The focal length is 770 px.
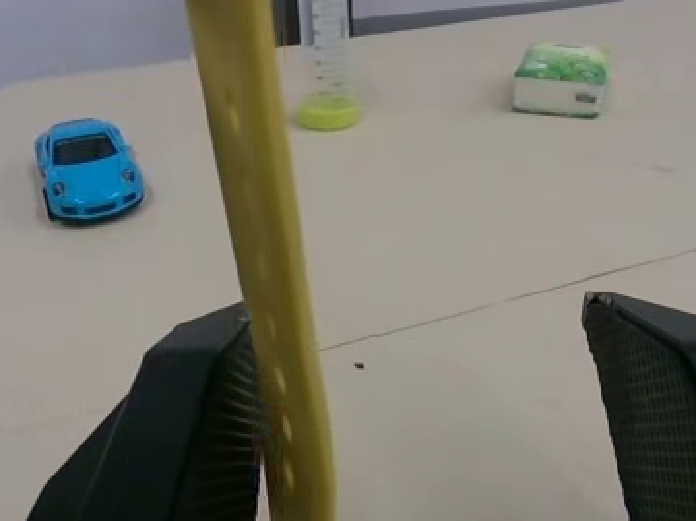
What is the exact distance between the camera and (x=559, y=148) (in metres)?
0.439

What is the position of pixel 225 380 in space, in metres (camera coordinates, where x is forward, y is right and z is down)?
(0.073, -0.012, 0.011)

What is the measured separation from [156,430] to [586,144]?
16.36 inches

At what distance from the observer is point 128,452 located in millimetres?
64

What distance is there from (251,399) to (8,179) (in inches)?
16.17

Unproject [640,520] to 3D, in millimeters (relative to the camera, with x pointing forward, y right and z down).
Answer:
(86, 33, 30)

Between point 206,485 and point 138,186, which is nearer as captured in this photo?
point 206,485

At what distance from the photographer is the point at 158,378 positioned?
71 mm

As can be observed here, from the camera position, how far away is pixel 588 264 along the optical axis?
1.082 ft

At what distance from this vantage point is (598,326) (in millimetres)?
97

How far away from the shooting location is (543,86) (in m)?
0.474

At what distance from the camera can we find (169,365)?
7.2 cm

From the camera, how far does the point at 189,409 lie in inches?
2.63

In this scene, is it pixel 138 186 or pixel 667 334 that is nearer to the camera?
pixel 667 334

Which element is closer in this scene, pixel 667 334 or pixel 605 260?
pixel 667 334

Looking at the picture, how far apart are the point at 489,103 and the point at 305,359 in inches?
18.29

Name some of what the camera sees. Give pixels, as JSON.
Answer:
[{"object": "strap", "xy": [253, 248]}]

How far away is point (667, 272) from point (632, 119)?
0.183m
